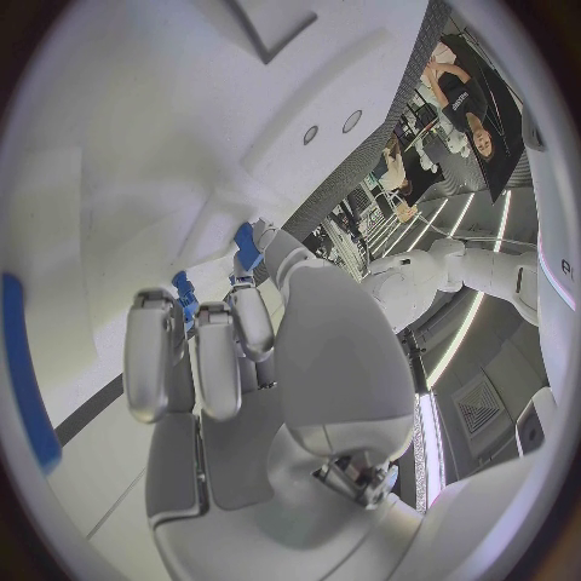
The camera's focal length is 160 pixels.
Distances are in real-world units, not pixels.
Checking: how far is the spot at [275, 301] from the spot at [179, 143]? Reply in plain English. About 133.0 centimeters.
Which would the camera see as farther away: the spot at [208, 295] or the spot at [173, 270]? Reply in plain English. It would be the spot at [208, 295].
I need the actual distance from the spot at [272, 159] to the spot at [306, 137], not the on-screen one. Reply in plain English. It comes to 2.8 centimeters.
Estimate the distance between the camera and the spot at [272, 159]. Reply in plain English. Approximately 9.1 centimeters.
I want to know how far the spot at [182, 131] is from the spot at [173, 270]. Reply in plain English. About 8.4 centimeters.
the spot at [306, 137] vs the spot at [182, 131], which is further away
Reply in plain English. I think the spot at [306, 137].
quick q: the spot at [179, 143] under 3 centimeters from the cam? No
Along the viewing direction, how far away is the spot at [275, 301]? Reply in plain English. Maybe 136.7 centimeters.
